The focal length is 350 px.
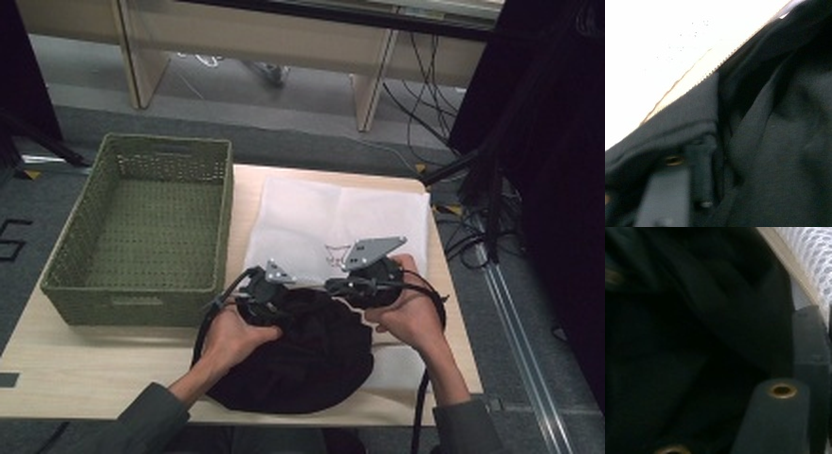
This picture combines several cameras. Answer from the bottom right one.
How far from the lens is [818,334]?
0.282ft

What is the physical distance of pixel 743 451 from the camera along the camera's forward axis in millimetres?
55

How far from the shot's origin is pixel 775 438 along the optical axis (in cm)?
5.7

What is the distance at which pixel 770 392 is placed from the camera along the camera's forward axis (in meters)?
0.069

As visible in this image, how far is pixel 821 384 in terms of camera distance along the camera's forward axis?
74 millimetres

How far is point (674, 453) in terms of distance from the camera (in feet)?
0.205

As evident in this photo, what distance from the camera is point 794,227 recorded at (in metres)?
0.141

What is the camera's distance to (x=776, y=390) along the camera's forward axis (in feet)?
0.230

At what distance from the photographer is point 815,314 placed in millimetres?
100
